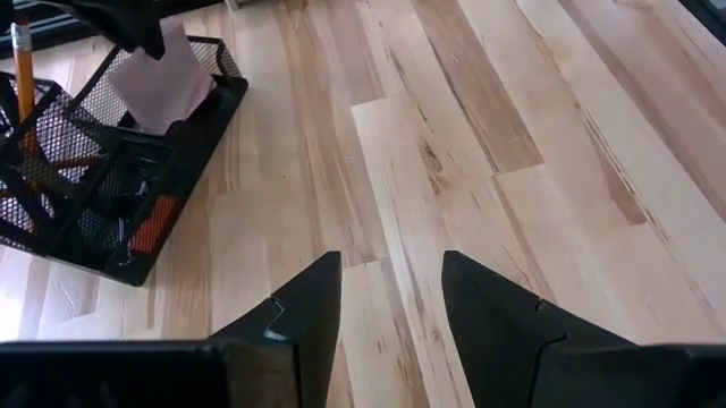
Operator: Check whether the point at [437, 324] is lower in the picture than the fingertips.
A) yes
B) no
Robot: A
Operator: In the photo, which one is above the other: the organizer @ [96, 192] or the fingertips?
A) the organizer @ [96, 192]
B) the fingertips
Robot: A
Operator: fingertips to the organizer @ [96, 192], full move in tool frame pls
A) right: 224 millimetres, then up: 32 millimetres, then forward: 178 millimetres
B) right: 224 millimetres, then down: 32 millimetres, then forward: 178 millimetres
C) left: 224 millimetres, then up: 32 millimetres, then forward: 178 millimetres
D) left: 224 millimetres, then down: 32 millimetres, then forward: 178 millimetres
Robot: D
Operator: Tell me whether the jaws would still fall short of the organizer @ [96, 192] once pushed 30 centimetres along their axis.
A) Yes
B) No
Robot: B
